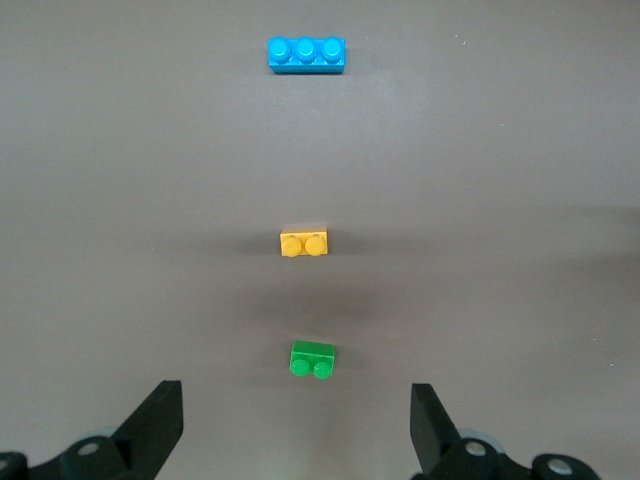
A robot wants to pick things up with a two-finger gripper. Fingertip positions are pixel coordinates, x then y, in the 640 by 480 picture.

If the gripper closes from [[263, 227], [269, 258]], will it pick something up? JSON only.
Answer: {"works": false, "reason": "misses"}

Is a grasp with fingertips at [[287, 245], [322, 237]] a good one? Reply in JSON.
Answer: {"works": false, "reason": "too_narrow"}

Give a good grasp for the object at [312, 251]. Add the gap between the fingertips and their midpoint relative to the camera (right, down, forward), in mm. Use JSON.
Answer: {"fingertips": [[304, 223], [305, 258]], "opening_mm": 49, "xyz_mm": [-25, -4, 537]}

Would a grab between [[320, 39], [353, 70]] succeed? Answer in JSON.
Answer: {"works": false, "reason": "slips"}

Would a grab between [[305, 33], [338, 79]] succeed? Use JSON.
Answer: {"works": true}

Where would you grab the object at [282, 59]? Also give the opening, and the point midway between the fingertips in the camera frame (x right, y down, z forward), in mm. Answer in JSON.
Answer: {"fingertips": [[306, 32], [307, 77]], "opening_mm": 53, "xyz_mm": [-20, -236, 483]}

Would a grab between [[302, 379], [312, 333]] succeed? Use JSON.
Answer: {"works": true}

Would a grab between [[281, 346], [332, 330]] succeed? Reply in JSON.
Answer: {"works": false, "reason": "slips"}

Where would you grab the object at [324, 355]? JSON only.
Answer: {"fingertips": [[288, 364], [338, 350]]}

